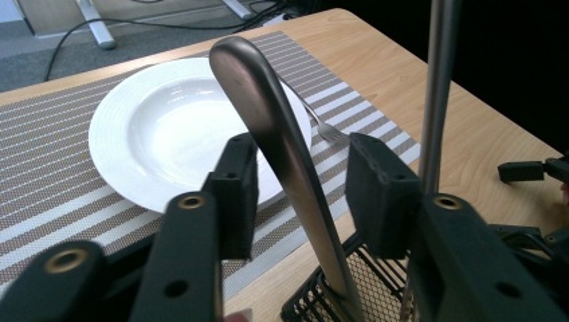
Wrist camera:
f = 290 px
Going straight from the plate near [161, 128] to the thin handle near [435, 87] covers 27.5 centimetres.
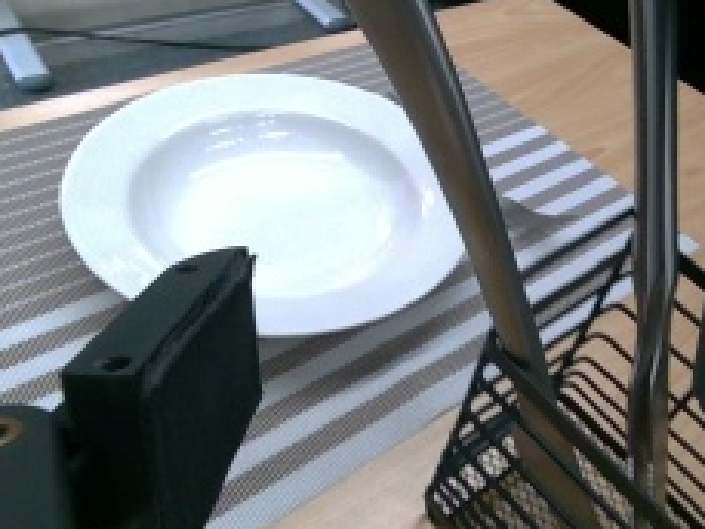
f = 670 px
Going straight from the plate near [247, 195] to the broad handle near [447, 133] covers 26.3 centimetres.
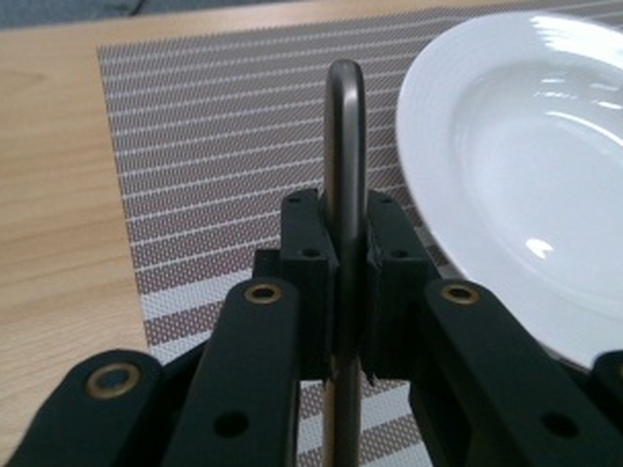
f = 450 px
Going straight from the placemat near [222, 142] to the white plate near [568, 181] covers 18.7 centimetres.
